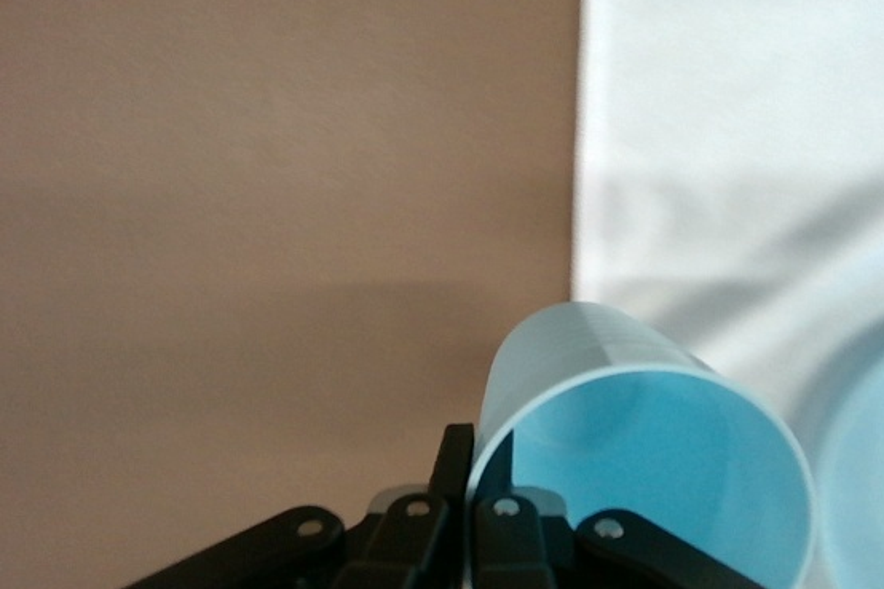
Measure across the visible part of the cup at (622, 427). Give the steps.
Physical size ≈ 8.7 cm
Opposite edges: (488, 384), (810, 487)
Size in pixels = √((810 - 488)² + (487 - 384)²) = 338 px
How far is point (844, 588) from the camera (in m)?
0.297
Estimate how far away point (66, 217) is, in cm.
27.6
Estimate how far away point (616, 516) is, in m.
0.113
